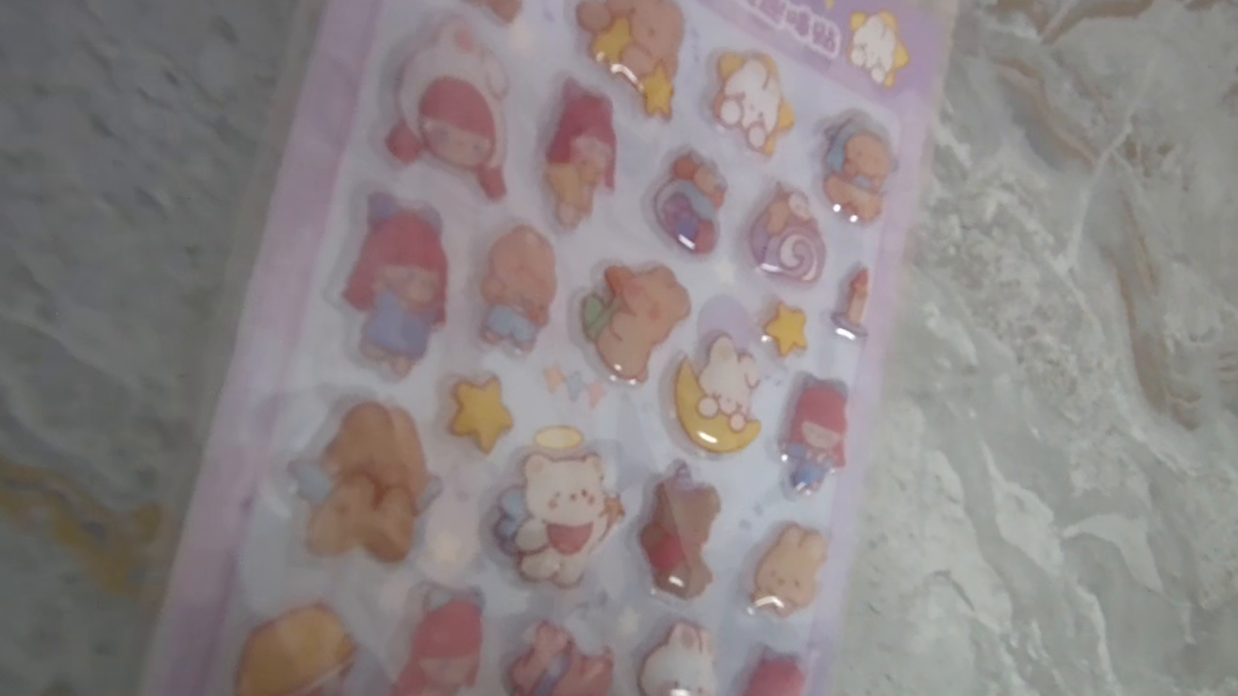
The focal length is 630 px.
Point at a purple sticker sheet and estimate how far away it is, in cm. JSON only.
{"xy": [604, 334], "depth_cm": 9.2}
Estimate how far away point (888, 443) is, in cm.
11.6
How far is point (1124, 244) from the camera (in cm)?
14.3
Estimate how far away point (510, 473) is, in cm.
8.7
